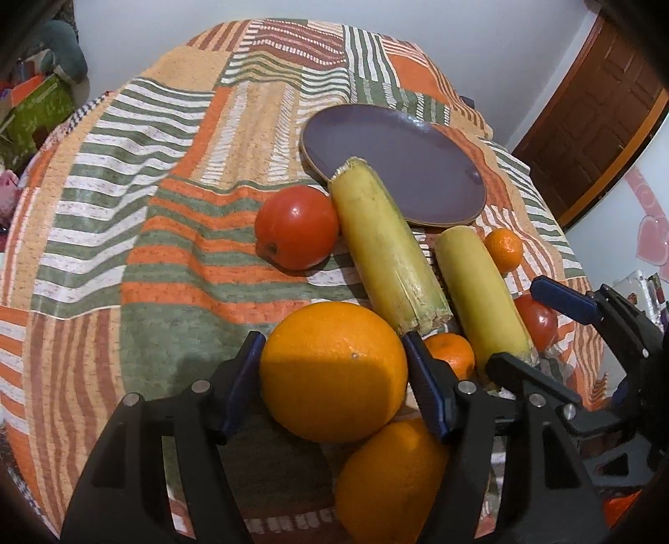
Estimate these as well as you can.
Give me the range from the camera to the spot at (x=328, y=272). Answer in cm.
15.6 cm
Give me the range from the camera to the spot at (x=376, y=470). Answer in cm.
6.8 cm
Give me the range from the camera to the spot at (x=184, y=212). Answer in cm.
15.1 cm
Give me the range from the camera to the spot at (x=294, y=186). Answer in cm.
14.4 cm
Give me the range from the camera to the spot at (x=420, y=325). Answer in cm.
11.5 cm
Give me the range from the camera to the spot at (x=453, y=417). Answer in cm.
6.3 cm
